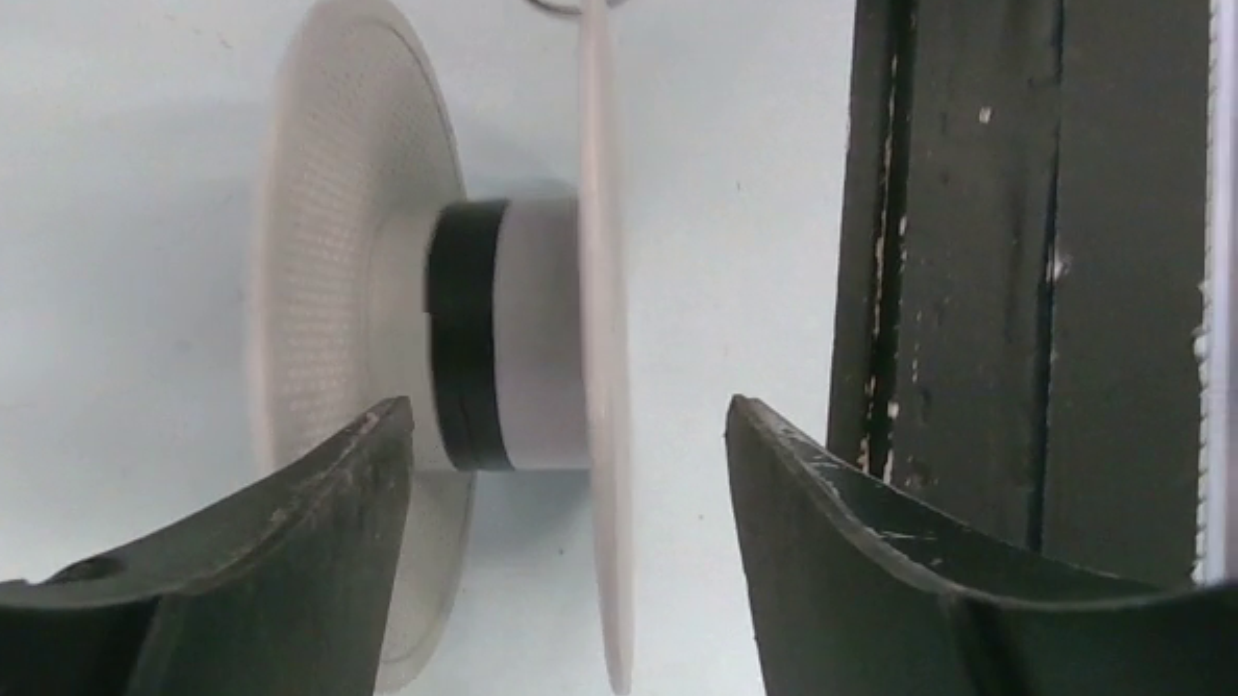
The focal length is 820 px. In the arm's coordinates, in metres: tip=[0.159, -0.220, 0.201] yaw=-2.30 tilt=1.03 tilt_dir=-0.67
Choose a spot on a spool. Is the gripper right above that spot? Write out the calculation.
Spool: at (397, 286)
Where the gripper would land: (621, 425)
Error right in the image ≈ -0.053 m
Error up in the image ≈ 0.036 m
Image right, in the arm's axes = (cos(yaw), sin(yaw)) = (cos(-2.30), sin(-2.30)) = (-0.666, -0.746)
Image up, in the arm's axes = (-sin(yaw), cos(yaw)) = (0.746, -0.666)
Move = error right * image right + error up * image up = -0.053 * (-0.666, -0.746) + 0.036 * (0.746, -0.666) = (0.062, 0.016) m
Goal = tip + move = (0.159, -0.220) + (0.062, 0.016) = (0.221, -0.204) m
Distance to move = sqrt(0.062^2 + 0.016^2) = 0.064 m
Lined up (within 0.02 m)? 0.064 >= 0.02, so no
